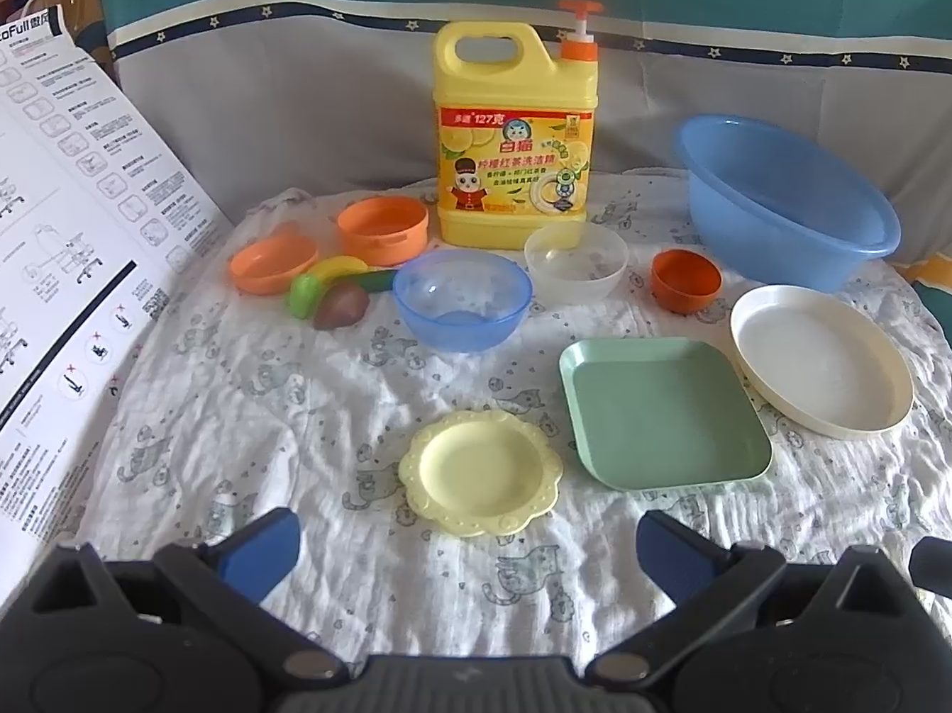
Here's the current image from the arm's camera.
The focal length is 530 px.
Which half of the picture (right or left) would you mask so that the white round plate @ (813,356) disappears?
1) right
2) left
1
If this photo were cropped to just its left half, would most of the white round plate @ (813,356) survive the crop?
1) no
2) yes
1
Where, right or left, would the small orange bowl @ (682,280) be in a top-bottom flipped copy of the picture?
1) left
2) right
2
